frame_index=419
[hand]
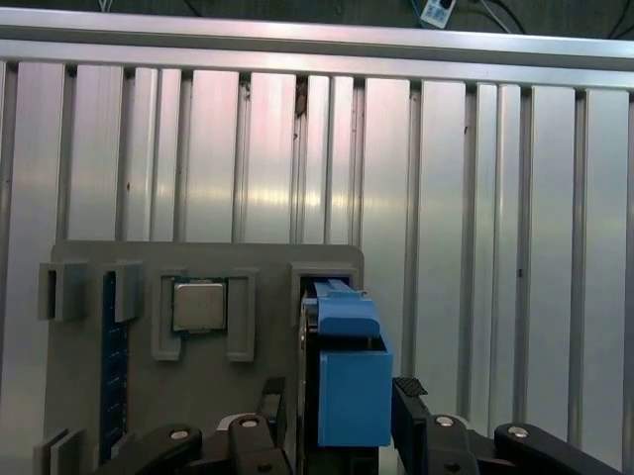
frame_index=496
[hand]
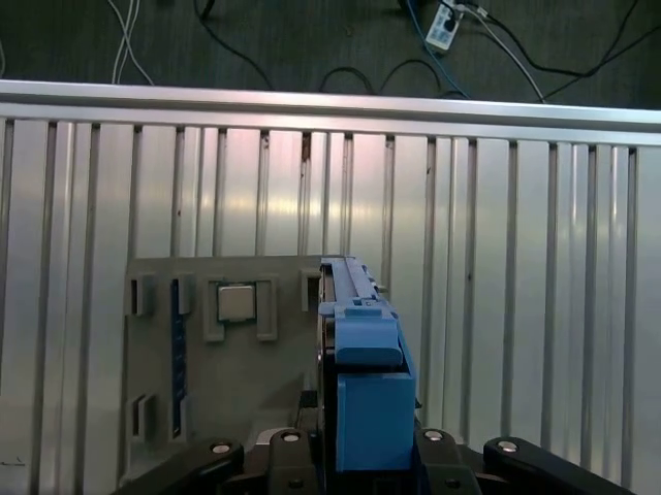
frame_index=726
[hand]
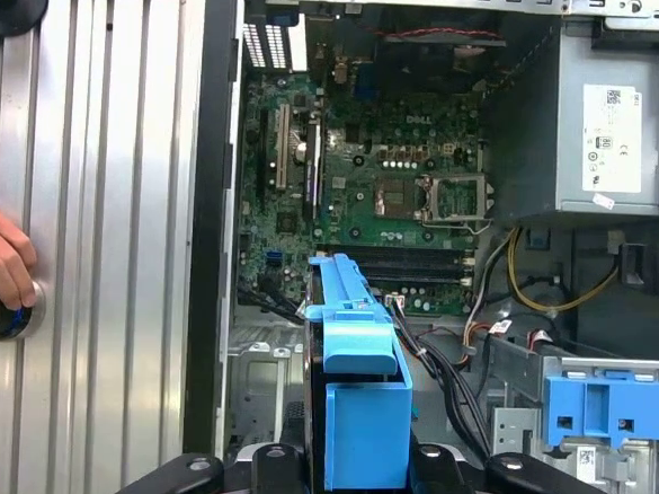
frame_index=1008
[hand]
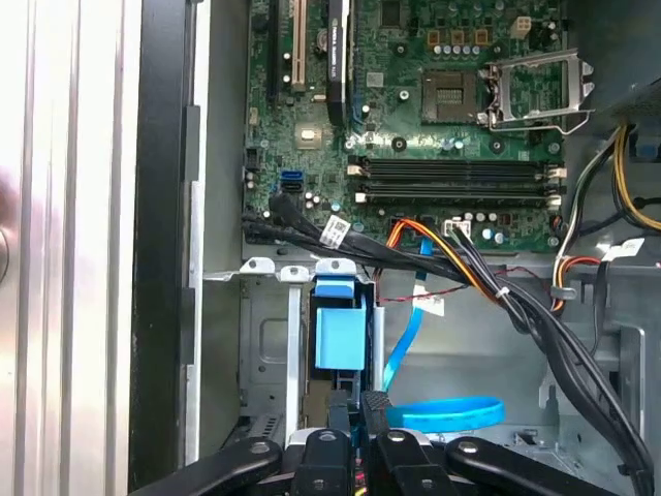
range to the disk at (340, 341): 18 centimeters
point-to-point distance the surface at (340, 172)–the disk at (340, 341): 17 centimeters
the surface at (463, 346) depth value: 33 centimeters
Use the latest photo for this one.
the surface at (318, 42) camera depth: 31 centimeters
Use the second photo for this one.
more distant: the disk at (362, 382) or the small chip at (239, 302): The small chip
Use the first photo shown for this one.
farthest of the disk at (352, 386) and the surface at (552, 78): The surface at (552, 78)
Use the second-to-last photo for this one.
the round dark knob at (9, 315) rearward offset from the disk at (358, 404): 33 centimeters
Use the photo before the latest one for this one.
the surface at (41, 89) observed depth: 48 centimeters
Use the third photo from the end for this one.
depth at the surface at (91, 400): 38 centimeters
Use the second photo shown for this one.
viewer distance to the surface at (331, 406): 11 centimeters
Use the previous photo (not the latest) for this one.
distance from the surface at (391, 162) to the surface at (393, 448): 38 centimeters
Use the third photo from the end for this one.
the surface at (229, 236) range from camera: 39 centimeters
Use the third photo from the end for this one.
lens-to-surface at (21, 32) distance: 123 centimeters
